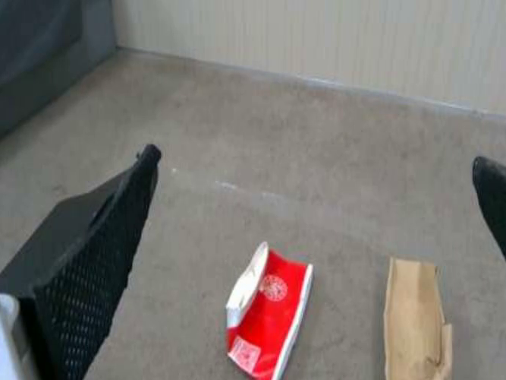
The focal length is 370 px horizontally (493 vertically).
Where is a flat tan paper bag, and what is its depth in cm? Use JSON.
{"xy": [413, 334], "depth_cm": 47.1}
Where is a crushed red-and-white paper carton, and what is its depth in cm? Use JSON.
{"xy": [267, 317], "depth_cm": 50.3}
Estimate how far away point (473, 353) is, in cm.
50.1
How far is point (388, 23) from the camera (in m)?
0.94
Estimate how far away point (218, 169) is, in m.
0.76
